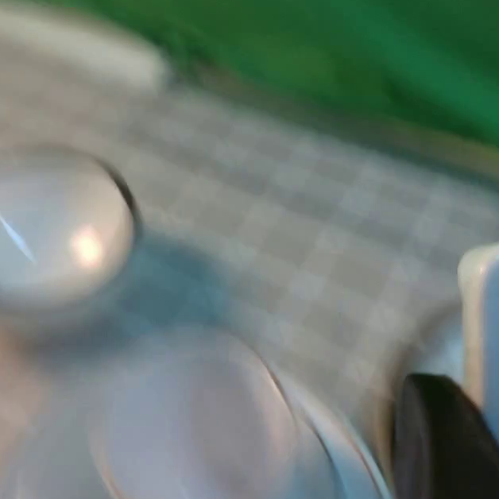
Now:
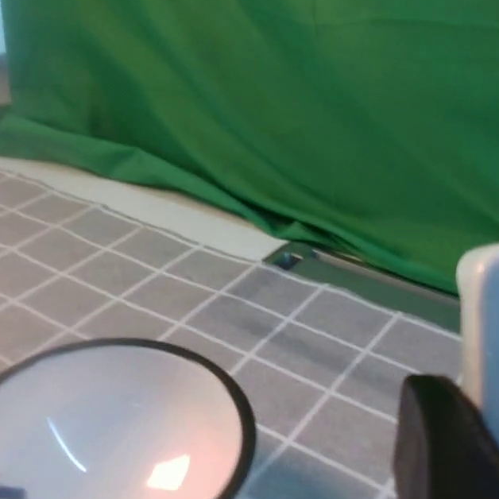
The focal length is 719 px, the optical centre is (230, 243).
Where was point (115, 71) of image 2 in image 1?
out of view
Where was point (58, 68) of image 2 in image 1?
out of view
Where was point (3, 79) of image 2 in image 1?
out of view
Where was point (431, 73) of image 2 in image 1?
out of view
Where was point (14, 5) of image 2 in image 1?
out of view
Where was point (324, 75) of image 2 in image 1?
out of view
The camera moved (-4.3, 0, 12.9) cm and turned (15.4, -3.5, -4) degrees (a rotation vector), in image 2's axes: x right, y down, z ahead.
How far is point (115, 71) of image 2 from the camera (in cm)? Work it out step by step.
Same point in image 1: out of view, so can't triangulate
Depth ≈ 55.0 cm
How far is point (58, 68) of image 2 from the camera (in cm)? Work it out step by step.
Same point in image 1: out of view, so can't triangulate
Depth ≈ 58.6 cm
